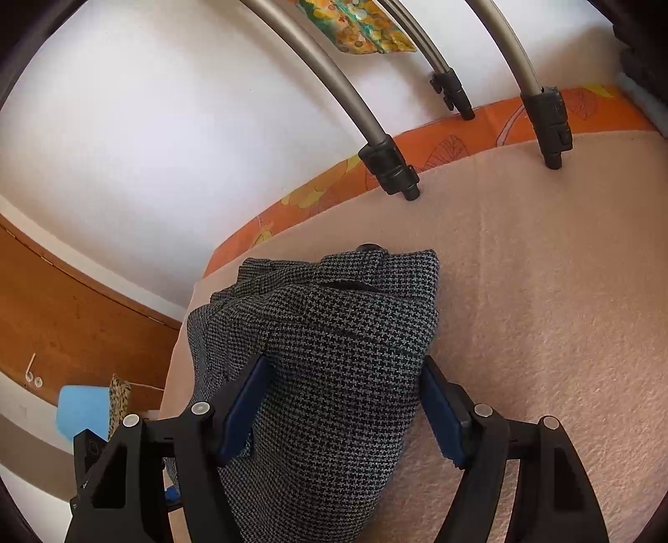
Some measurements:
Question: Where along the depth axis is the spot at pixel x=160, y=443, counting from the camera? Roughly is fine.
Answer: The camera is 5 centimetres from the spot at pixel x=160, y=443.

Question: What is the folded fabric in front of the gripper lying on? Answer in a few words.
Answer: A pinkish-beige blanket or cover

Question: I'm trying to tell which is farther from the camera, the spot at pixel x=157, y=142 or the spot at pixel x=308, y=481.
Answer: I think the spot at pixel x=157, y=142.

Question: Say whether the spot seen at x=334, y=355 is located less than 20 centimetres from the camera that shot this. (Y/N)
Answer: Y.

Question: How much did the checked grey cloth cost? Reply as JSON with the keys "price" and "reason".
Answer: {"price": null, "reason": "The photo doesn't show what the cloth cost, so I can't tell."}

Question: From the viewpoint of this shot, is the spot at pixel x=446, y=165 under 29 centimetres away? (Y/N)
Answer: Y.

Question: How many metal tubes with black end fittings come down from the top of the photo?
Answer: There are three metal tubes with black end fittings.

